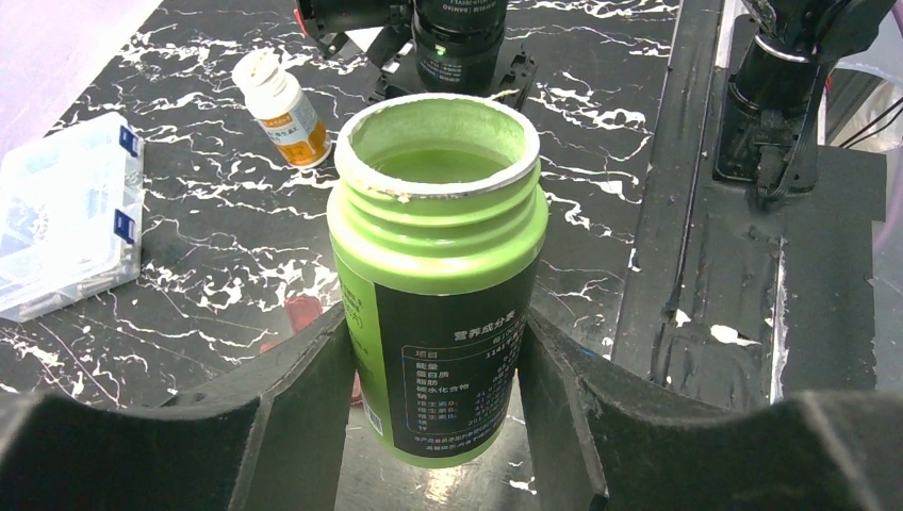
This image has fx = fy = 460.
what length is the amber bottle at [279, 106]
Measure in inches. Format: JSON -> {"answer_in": 4.5}
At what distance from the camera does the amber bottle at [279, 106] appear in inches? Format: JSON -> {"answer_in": 15.5}
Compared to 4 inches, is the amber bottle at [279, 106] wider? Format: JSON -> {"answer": false}
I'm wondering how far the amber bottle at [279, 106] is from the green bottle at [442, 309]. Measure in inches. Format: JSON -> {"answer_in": 14.2}
